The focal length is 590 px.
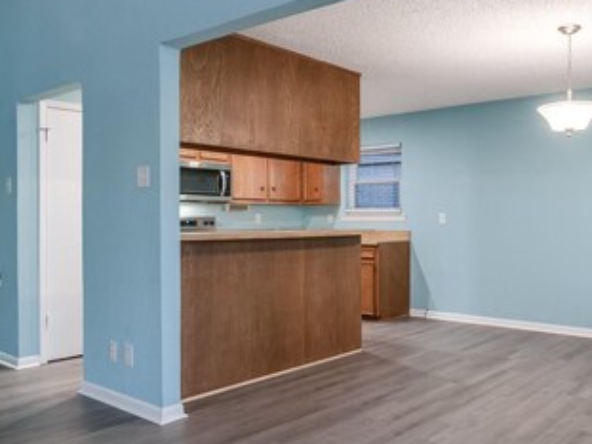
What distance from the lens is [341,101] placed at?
5.07m

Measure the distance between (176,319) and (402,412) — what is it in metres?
1.42

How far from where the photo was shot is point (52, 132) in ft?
16.4

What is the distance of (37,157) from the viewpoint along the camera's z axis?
16.2 feet

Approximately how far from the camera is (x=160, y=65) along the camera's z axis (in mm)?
3444

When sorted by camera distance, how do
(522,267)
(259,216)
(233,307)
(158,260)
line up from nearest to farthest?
(158,260)
(233,307)
(522,267)
(259,216)

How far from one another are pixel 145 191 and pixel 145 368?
40.4 inches

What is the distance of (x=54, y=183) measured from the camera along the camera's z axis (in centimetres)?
502

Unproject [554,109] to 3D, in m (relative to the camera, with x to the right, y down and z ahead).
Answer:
(1.79, -0.78, 3.83)

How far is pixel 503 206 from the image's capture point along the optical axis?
236 inches

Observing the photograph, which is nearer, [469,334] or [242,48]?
[242,48]

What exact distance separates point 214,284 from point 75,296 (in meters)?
1.74

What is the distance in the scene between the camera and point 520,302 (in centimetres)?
580

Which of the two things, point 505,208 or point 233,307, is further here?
point 505,208

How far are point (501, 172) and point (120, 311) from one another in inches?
160

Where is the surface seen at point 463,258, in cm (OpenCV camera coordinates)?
(188, 40, 632)

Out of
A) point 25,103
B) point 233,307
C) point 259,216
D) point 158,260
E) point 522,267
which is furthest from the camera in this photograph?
point 259,216

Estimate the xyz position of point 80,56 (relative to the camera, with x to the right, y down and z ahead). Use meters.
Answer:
(-1.38, -1.09, 4.14)

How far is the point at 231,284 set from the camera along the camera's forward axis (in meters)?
4.07

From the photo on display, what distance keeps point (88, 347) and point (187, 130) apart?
1.56 meters

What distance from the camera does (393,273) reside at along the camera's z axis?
664cm

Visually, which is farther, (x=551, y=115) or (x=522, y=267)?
(x=522, y=267)

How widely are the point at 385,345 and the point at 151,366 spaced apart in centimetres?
235
